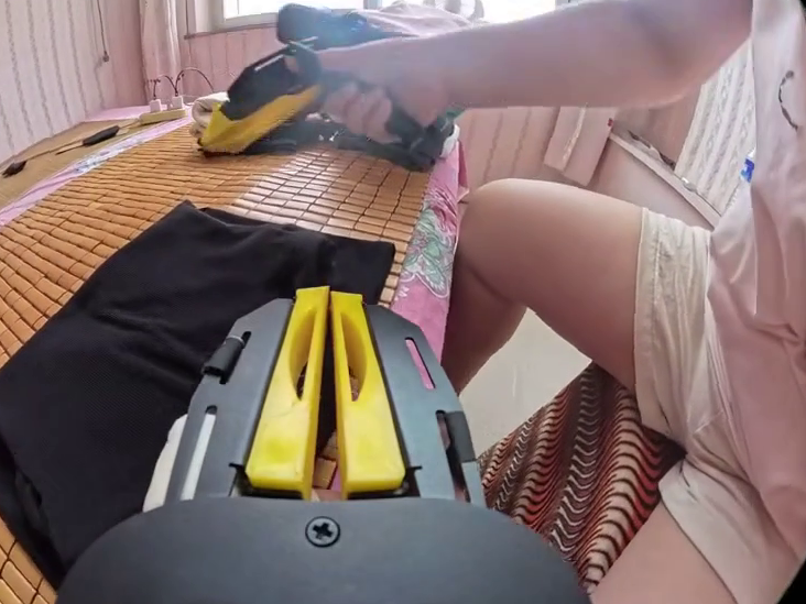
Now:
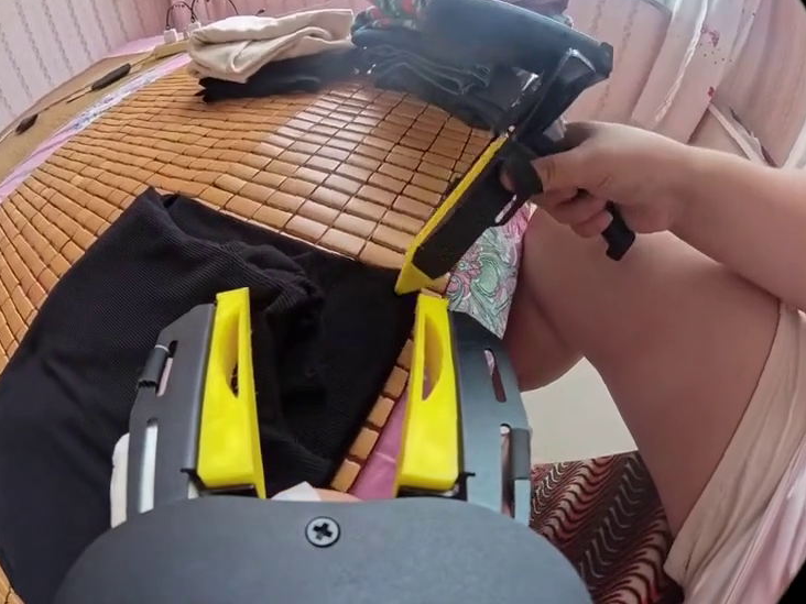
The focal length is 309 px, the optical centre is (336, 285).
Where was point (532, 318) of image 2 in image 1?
[471, 282]
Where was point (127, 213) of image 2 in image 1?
[173, 213]
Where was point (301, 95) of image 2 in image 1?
[283, 153]
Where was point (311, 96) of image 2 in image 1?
[290, 154]
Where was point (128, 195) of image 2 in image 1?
[157, 211]
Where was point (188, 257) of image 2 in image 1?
[236, 234]
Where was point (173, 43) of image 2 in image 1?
[157, 112]
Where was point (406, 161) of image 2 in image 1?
[368, 191]
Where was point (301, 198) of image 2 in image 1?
[300, 211]
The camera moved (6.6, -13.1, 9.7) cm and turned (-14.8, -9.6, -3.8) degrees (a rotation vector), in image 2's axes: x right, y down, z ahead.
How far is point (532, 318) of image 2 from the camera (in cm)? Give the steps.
In image 1: (471, 282)
Lens distortion: too large to triangulate
Depth by eye ~ 30.1 cm
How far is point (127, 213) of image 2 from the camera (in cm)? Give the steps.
In image 1: (173, 213)
Lens distortion: too large to triangulate
Depth by eye ~ 26.7 cm
